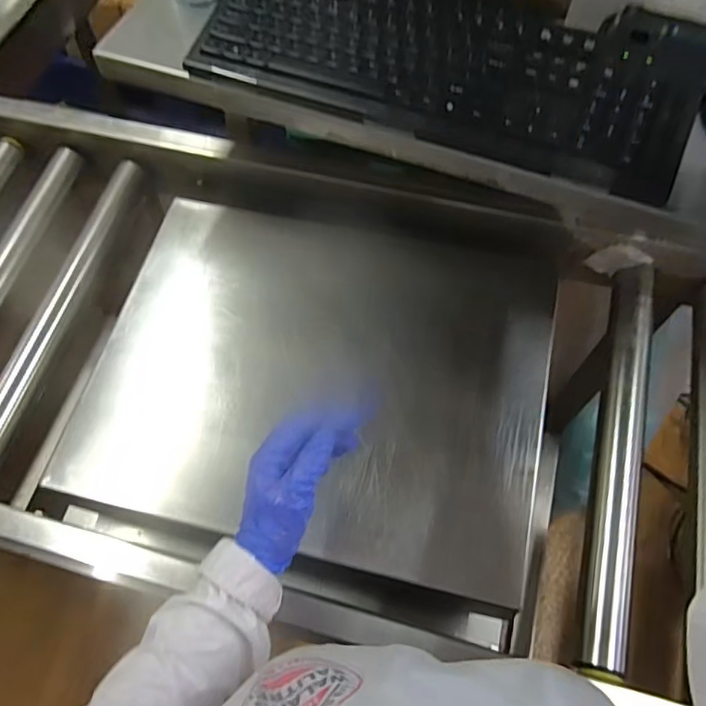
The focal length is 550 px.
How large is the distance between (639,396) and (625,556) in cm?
18.7

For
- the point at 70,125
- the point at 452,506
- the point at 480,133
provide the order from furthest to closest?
the point at 70,125 > the point at 452,506 > the point at 480,133

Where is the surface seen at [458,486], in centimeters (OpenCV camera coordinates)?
(11.0, 14.2, 57.4)

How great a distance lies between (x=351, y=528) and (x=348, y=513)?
17 millimetres

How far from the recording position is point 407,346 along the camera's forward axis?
661 mm

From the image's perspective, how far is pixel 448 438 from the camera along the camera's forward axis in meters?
0.603

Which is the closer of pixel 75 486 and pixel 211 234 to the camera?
pixel 75 486

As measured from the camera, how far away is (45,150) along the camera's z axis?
0.831m

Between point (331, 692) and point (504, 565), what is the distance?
0.293 metres

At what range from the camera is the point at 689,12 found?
545 millimetres

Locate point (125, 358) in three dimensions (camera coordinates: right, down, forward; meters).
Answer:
(-0.274, 0.010, 0.657)

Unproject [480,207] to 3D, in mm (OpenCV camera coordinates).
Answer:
(156, -175, 717)

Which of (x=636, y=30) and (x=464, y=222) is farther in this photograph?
(x=464, y=222)

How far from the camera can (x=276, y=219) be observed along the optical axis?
753 mm

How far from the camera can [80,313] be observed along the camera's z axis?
716 millimetres

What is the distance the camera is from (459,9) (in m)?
0.544

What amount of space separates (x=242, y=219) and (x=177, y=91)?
6.35 inches

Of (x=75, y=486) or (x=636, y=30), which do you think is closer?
(x=636, y=30)

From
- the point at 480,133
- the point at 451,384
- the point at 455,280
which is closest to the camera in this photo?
the point at 480,133

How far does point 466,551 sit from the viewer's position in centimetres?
54.4

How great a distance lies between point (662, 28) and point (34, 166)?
2.614ft

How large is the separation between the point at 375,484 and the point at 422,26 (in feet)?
1.434

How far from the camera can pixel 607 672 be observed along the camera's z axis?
19.66 inches
